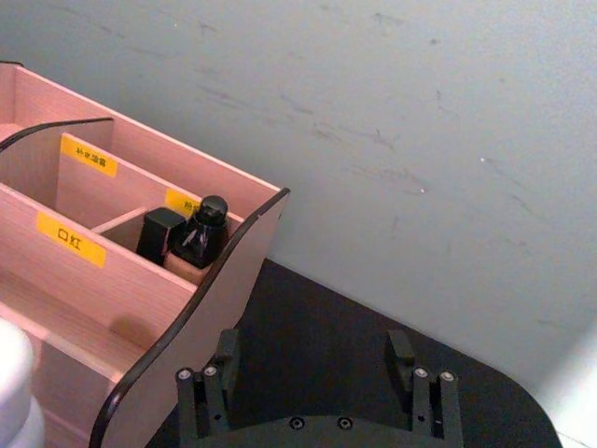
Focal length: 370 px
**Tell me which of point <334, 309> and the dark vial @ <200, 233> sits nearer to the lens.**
the dark vial @ <200, 233>

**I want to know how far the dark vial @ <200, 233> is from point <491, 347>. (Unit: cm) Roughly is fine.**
37 cm

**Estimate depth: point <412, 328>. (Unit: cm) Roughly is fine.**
44 cm

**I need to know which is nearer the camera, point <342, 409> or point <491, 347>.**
point <342, 409>

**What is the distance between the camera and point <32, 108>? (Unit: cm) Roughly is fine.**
33 cm

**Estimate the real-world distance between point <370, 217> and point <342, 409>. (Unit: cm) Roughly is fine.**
20 cm

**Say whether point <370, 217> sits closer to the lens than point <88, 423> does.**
nope

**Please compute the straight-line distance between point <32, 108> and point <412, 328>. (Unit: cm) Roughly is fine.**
46 cm

